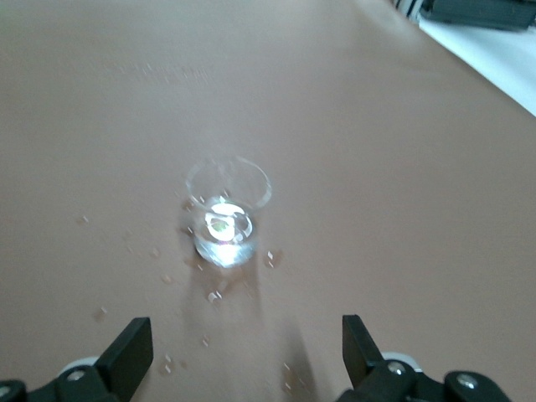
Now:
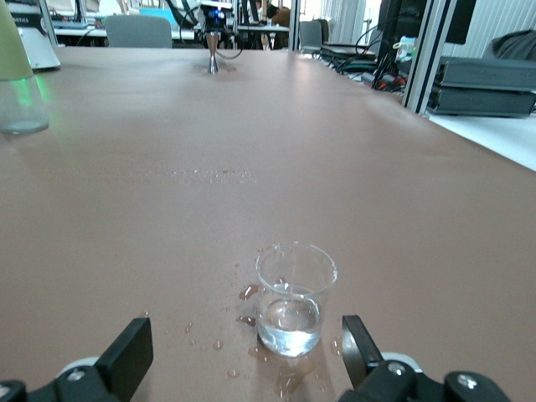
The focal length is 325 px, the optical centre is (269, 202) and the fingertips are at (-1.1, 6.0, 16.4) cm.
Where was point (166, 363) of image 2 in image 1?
[103, 267]
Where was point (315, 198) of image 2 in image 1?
[277, 107]
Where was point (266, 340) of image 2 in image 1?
[201, 251]
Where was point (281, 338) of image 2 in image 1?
[214, 250]
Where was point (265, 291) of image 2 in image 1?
[195, 205]
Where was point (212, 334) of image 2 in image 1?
[150, 243]
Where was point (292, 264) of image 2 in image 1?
[228, 178]
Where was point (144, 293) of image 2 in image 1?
[84, 200]
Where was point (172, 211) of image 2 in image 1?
[120, 112]
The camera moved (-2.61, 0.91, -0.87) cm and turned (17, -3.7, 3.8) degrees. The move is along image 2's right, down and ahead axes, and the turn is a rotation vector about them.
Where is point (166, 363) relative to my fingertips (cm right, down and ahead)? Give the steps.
Same point in image 1: (103, 267)
Lens distortion: small
Without the rotation = (103, 267) rotated by (-17, 3.7, -3.8) degrees = (120, 385)
Parallax in x = 120 - 166 = -46 px
Pixels from centre = 120 - 269 = -149 px
Depth = (focal length * move right - pixels from centre * move ahead) / parallax = (325 * (-2.61) - (-149) * (-0.87)) / (-46) = (-848.25 - 129.63) / (-46) = -977.88 / (-46) = 21.3 cm
Right of the camera ≈ -6.9 cm
Down from the camera ≈ 10.7 cm
Offset = (right, down, depth) - fingertips = (-6.9, 10.7, 21.3) - (-1.1, 6.0, 16.4) = (-5.8, 4.7, 4.9) cm
Between the fingers? no
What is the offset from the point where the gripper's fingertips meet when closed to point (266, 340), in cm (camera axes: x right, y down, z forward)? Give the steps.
Same point in image 1: (201, 251)
Lens distortion: small
Without the rotation = (201, 251) rotated by (-17, 3.7, -3.8) degrees = (224, 361)
Parallax in x = 224 - 266 = -42 px
Pixels from centre = 224 - 269 = -45 px
Depth = (focal length * move right - pixels from centre * move ahead) / parallax = (325 * (-2.61) - (-45) * (-0.87)) / (-42) = (-848.25 - 39.15) / (-42) = -887.4 / (-42) = 21.1 cm
Right of the camera = (x - centre x) * depth / focal length = (266 - 269) * 21.1 / 325 = -0.2 cm
Down from the camera = (y - centre y) * depth / focal length = (340 - 202) * 21.1 / 325 = 9.0 cm
Offset = (right, down, depth) - fingertips = (-0.2, 9.0, 21.1) - (-1.1, 6.0, 16.4) = (0.9, 3.0, 4.7) cm
Between the fingers? no
